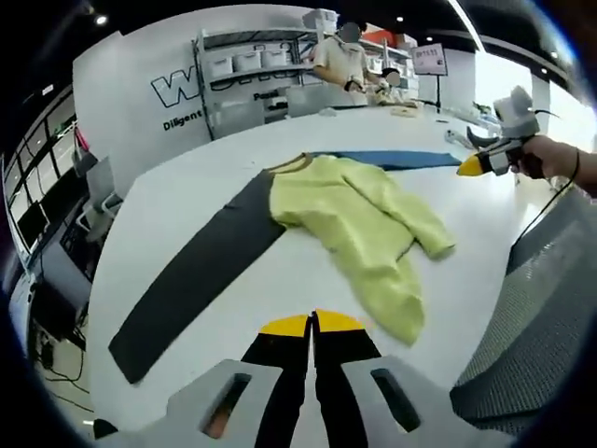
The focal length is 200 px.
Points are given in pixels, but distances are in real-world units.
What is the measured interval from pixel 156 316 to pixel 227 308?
0.107 meters

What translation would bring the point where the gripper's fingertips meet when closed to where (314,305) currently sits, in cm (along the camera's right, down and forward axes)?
(1.4, 3.2, 6.1)

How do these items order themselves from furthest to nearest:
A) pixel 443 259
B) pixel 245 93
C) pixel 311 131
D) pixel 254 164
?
1. pixel 245 93
2. pixel 311 131
3. pixel 254 164
4. pixel 443 259

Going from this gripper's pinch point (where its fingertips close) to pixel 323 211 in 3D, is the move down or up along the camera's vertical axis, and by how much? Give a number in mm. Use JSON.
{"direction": "up", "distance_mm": 66}

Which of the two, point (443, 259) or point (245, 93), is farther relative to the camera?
point (245, 93)

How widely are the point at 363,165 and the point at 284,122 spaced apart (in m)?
0.765

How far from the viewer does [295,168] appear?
43.9 centimetres

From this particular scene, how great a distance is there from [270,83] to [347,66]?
5.467 ft

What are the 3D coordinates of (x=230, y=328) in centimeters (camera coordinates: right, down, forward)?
(-7.4, 10.6, 17.2)

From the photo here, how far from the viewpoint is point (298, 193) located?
348mm

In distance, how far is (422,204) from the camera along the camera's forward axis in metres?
0.268

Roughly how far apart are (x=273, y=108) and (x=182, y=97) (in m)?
1.220

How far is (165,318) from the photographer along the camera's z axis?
0.579 feet

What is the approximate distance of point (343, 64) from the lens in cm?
113.0

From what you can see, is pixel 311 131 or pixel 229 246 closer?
pixel 229 246

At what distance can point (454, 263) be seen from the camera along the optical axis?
191mm

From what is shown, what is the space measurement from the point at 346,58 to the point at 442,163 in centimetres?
131.0

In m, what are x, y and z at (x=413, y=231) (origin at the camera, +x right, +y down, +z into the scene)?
(0.144, 0.010, 0.231)

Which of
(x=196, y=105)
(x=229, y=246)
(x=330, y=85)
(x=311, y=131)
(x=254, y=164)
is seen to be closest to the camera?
(x=229, y=246)

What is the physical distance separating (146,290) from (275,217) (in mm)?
229

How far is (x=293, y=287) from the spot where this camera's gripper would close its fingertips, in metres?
0.083

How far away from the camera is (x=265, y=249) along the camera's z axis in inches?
10.00

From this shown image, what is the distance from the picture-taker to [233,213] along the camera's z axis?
327 millimetres

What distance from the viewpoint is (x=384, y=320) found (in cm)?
15.8

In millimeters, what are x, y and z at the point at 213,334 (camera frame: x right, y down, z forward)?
(-93, 115, 165)

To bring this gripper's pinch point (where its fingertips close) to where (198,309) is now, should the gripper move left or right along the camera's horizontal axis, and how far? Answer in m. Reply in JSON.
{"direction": "left", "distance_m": 0.118}

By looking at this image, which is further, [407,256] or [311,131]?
[311,131]
